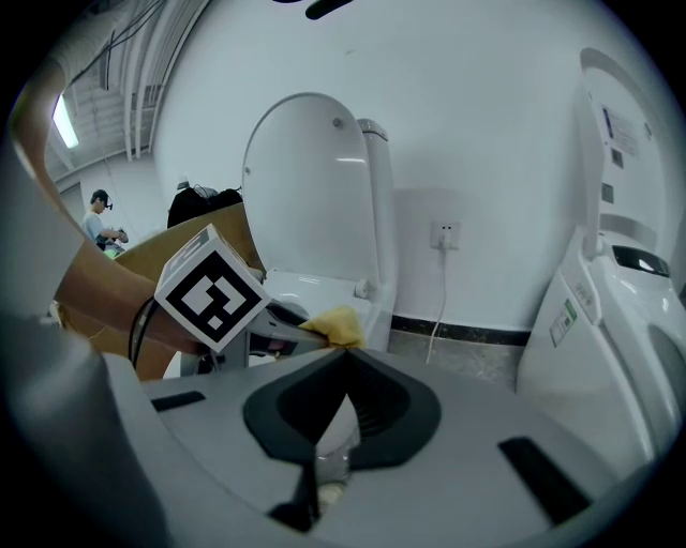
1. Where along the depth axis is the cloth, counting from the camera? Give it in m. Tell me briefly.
The estimated depth of the cloth from the camera is 0.205 metres.
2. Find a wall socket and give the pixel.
(446, 230)
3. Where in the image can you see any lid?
(311, 182)
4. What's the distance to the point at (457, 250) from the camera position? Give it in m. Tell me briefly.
The distance from the camera to the point at (457, 250) is 0.441 metres.
